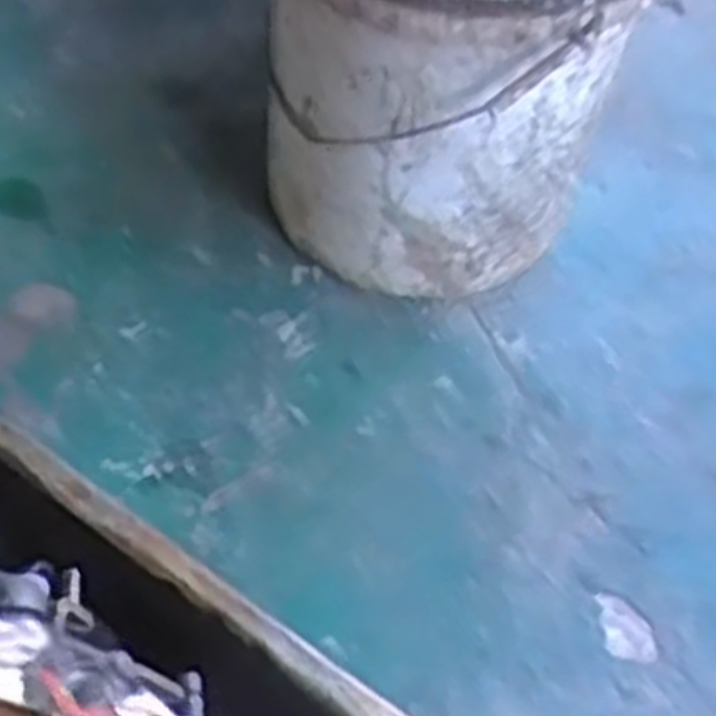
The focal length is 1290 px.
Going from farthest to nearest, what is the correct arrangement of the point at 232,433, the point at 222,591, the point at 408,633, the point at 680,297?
the point at 680,297, the point at 232,433, the point at 408,633, the point at 222,591

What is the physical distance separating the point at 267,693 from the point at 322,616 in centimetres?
13.5

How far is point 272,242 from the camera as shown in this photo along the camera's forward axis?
106.6 cm

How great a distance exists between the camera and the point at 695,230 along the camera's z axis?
42.19 inches

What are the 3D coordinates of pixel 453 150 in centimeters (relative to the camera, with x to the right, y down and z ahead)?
(6.5, -14.3, 90.9)

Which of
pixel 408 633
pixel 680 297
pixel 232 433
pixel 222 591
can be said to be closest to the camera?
pixel 222 591

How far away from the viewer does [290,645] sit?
0.73 meters

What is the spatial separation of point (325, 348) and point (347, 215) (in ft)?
0.34

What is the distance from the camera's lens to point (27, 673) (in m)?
0.24

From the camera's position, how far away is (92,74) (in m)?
1.20

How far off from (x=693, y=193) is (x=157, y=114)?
0.47 m

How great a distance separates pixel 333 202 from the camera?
986 millimetres

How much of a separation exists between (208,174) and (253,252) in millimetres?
92

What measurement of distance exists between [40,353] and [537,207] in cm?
38.6

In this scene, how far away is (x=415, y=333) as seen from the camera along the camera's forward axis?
3.335ft

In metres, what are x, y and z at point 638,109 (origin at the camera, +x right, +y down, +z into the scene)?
(0.244, -0.219, 1.173)

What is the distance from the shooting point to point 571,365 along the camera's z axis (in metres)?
1.00

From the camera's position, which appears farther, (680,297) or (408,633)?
(680,297)

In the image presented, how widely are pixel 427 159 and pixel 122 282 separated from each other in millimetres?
261

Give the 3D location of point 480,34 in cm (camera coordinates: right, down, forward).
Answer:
(7.5, -20.2, 82.2)

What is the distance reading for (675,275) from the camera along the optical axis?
41.32 inches

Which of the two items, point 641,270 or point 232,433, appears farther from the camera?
point 641,270

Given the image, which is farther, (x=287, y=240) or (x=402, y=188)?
(x=287, y=240)
